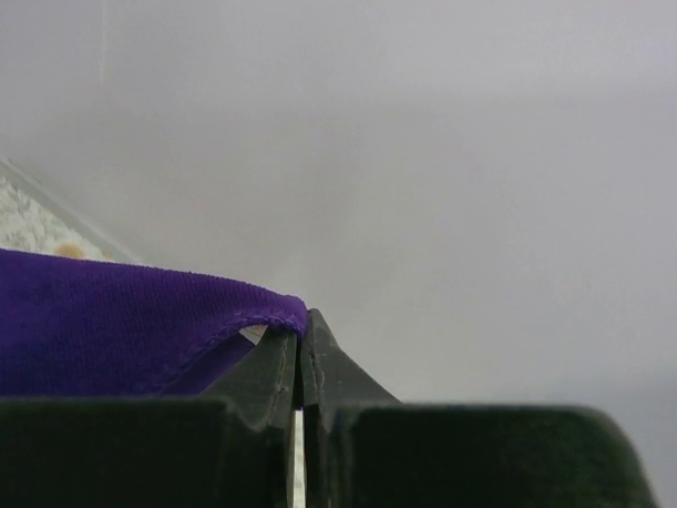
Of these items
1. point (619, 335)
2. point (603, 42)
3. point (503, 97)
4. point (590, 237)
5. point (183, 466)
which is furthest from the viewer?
point (619, 335)

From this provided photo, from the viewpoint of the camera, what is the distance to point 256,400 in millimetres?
75

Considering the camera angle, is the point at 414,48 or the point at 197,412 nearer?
the point at 197,412

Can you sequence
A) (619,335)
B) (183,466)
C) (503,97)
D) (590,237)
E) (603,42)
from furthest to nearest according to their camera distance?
(619,335) > (590,237) > (503,97) > (603,42) > (183,466)

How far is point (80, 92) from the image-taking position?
0.569 meters

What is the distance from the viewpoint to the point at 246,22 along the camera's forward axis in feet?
1.517

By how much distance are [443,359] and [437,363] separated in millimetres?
11

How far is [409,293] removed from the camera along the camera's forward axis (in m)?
0.563

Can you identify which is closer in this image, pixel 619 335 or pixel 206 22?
pixel 206 22

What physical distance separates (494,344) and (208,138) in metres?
0.403

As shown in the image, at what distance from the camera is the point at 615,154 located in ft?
1.394

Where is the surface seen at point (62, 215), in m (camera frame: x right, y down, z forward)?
(-0.408, -0.057, 0.679)

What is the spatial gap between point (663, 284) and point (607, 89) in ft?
0.632

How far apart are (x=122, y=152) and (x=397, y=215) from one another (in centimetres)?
35.8

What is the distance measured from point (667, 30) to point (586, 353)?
0.312 metres

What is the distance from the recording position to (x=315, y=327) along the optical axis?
0.120m

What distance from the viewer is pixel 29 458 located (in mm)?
30

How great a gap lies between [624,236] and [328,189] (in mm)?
286

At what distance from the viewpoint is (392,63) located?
0.442 m

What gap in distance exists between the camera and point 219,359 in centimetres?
14.1

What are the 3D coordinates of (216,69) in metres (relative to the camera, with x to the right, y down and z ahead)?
(-0.128, -0.193, 0.496)

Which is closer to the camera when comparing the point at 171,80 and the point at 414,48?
the point at 414,48

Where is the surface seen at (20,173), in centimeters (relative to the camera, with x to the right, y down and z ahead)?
(-47.6, -12.0, 68.1)
